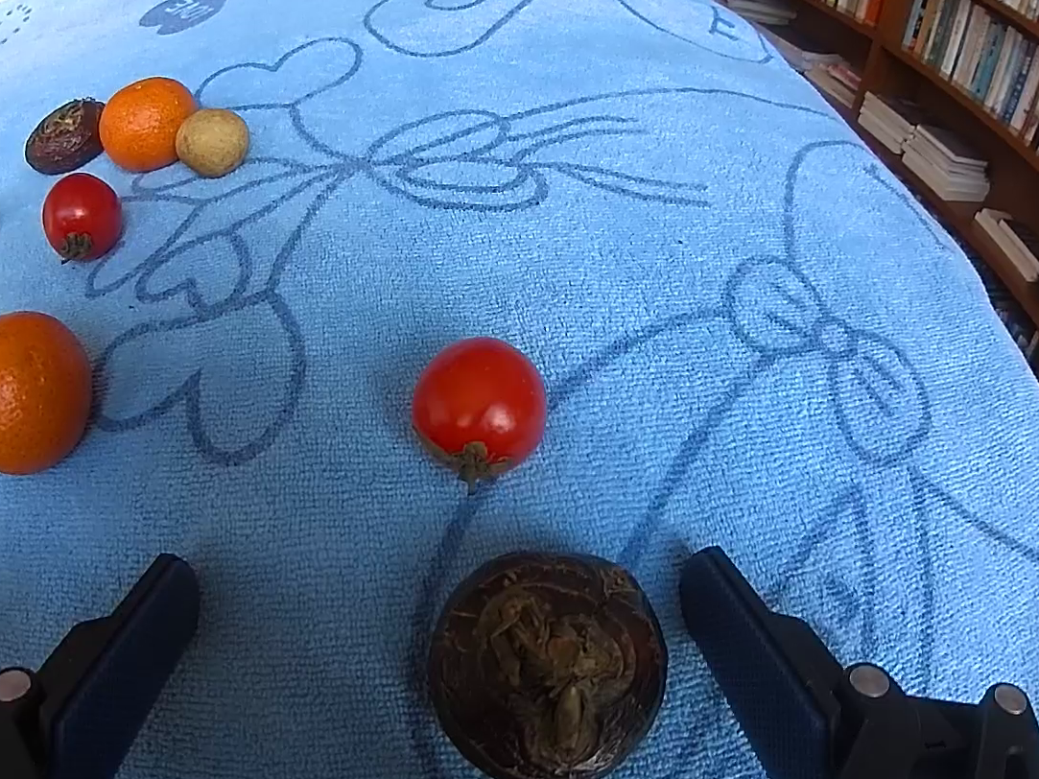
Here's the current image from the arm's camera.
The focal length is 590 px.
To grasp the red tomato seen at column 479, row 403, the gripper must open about 2.6 cm.
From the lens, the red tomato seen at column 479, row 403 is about 10.9 cm away.
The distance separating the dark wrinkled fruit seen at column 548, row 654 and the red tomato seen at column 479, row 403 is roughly 4.8 cm.
